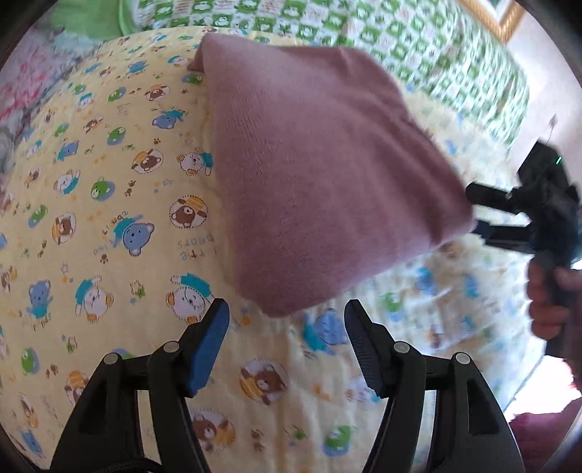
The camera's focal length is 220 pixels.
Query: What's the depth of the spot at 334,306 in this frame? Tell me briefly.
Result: It's 0.153 metres away.
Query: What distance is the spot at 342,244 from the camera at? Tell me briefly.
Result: About 0.122 metres from the camera.
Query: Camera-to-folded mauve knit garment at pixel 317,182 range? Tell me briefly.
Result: Estimated at 0.125 metres.
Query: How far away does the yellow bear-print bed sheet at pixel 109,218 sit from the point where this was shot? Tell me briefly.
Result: About 0.134 metres from the camera.
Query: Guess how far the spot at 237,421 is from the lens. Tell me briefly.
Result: I'd estimate 0.101 metres.
